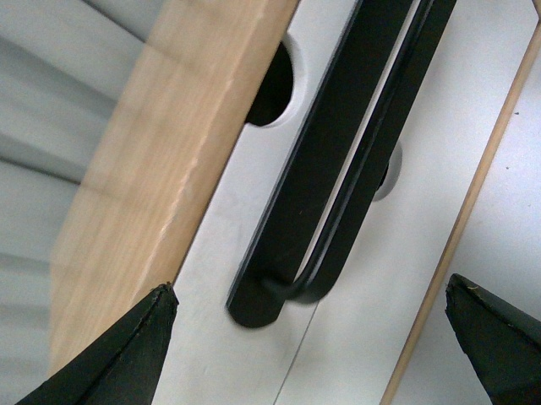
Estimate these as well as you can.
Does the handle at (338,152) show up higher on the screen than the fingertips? yes
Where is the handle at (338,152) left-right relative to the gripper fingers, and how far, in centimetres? 2.0 centimetres to the right
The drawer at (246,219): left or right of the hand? left
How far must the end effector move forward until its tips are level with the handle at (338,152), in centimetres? 5.7 centimetres
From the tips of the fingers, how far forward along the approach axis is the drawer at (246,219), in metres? 0.039 metres
